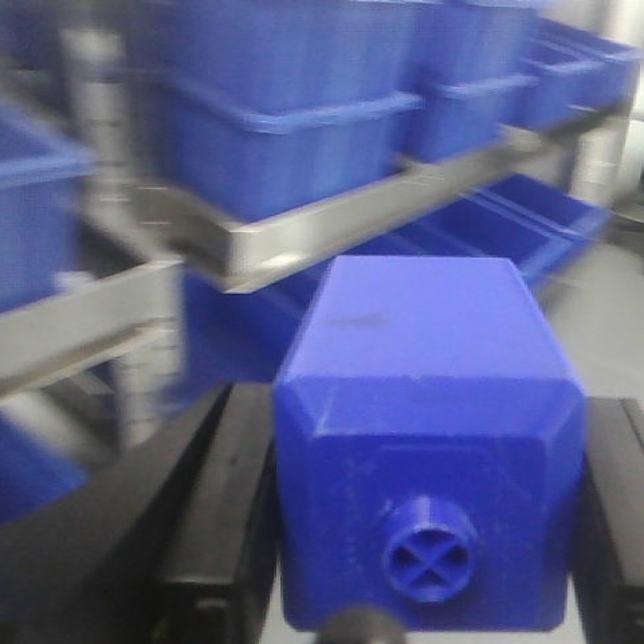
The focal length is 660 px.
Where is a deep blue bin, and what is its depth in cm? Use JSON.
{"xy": [430, 401], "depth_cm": 9.0}
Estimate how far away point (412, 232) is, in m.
1.934
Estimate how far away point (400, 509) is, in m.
0.090
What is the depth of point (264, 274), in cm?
96.7
